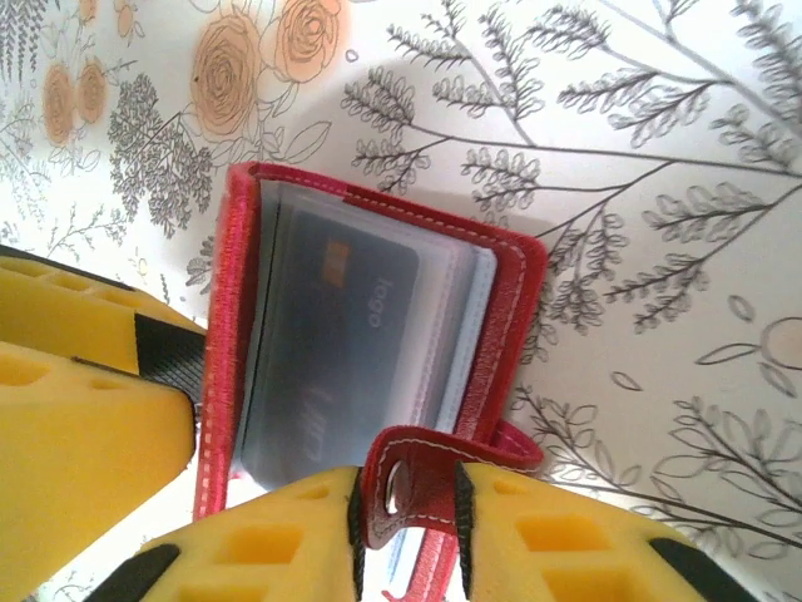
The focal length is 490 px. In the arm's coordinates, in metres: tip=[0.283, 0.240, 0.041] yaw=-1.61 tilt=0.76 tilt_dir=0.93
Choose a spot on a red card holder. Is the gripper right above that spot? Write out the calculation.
Red card holder: at (229, 325)
Spot straight below the gripper: (431, 475)
Gap right in the picture ≈ -0.044 m
Gap up in the picture ≈ 0.030 m
Picture right, in the arm's axes = (cos(yaw), sin(yaw)) = (cos(-1.61), sin(-1.61)) = (-0.039, -0.999)
Picture up, in the arm's axes = (-sin(yaw), cos(yaw)) = (0.999, -0.039)
Move = gap right · picture right + gap up · picture up = -0.044 · (-0.039, -0.999) + 0.030 · (0.999, -0.039) = (0.032, 0.043) m
Target = tip + move = (0.283, 0.240) + (0.032, 0.043) = (0.315, 0.283) m
Distance to move = √(0.032² + 0.043²) = 0.054 m
Lined up (within 0.02 m)? 0.054 ≥ 0.02, so no
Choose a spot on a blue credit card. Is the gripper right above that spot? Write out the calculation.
Blue credit card: at (348, 279)
Spot straight below the gripper: (431, 475)
Gap right in the picture ≈ -0.029 m
Gap up in the picture ≈ 0.040 m
Picture right, in the arm's axes = (cos(yaw), sin(yaw)) = (cos(-1.61), sin(-1.61)) = (-0.039, -0.999)
Picture up, in the arm's axes = (-sin(yaw), cos(yaw)) = (0.999, -0.039)
Move = gap right · picture right + gap up · picture up = -0.029 · (-0.039, -0.999) + 0.040 · (0.999, -0.039) = (0.041, 0.027) m
Target = tip + move = (0.283, 0.240) + (0.041, 0.027) = (0.324, 0.267) m
Distance to move = √(0.041² + 0.027²) = 0.049 m
Lined up (within 0.02 m)? 0.049 ≥ 0.02, so no
